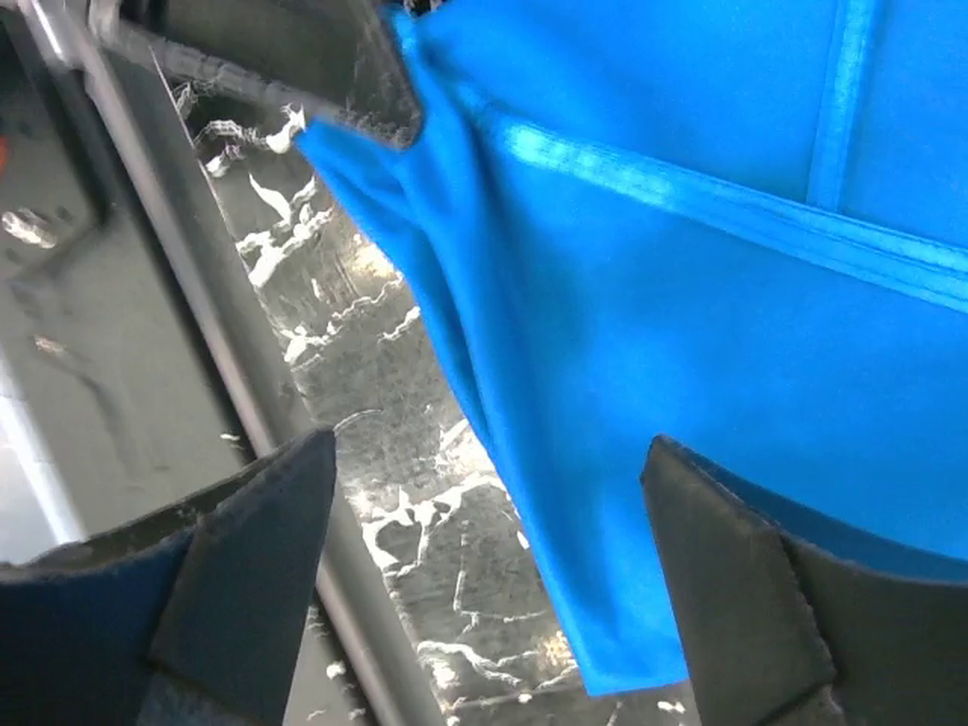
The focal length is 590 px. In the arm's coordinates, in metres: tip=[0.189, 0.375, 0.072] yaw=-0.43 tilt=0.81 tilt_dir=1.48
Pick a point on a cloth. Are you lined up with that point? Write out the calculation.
Cloth: at (670, 218)
Spot straight below the gripper: (529, 415)
Offset right in the picture: about 0.042 m
Offset up in the picture: about 0.060 m
Picture right, in the arm's axes = (cos(yaw), sin(yaw)) = (cos(-0.43), sin(-0.43)) = (0.909, -0.417)
Picture up, in the arm's axes = (-sin(yaw), cos(yaw)) = (0.417, 0.909)
Move = offset right * picture right + offset up * picture up = 0.042 * (0.909, -0.417) + 0.060 * (0.417, 0.909) = (0.063, 0.037) m
Goal = tip + move = (0.189, 0.375) + (0.063, 0.037) = (0.252, 0.412) m
Length of the move = sqrt(0.063^2 + 0.037^2) = 0.073 m
Lined up (within 0.02 m)? 0.073 >= 0.02, so no
